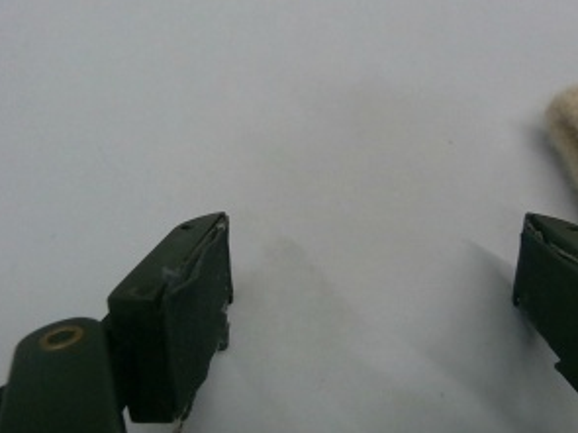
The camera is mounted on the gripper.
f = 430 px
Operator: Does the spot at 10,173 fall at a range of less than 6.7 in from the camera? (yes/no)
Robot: Yes
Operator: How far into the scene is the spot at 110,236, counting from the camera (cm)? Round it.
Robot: 12 cm
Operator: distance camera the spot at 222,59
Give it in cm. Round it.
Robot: 15 cm
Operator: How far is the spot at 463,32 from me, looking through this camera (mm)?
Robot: 148 mm
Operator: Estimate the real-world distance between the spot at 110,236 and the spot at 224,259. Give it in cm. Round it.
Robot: 5 cm
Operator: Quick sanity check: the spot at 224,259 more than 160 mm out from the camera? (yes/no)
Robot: No
